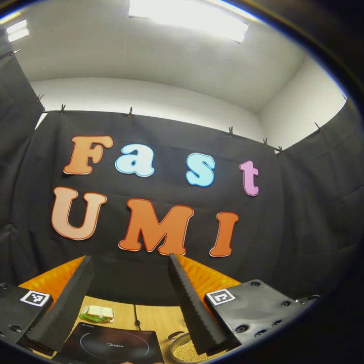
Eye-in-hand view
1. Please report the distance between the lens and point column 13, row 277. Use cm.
About 36.0 centimetres from the camera.
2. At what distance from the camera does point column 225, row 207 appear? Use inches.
Around 34.0 inches.
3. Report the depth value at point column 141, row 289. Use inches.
Point column 141, row 289 sits about 24.7 inches away.
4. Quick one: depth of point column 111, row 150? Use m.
About 0.834 metres.
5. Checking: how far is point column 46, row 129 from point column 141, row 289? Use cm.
It's about 126.9 centimetres.
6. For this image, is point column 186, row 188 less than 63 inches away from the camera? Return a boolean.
true
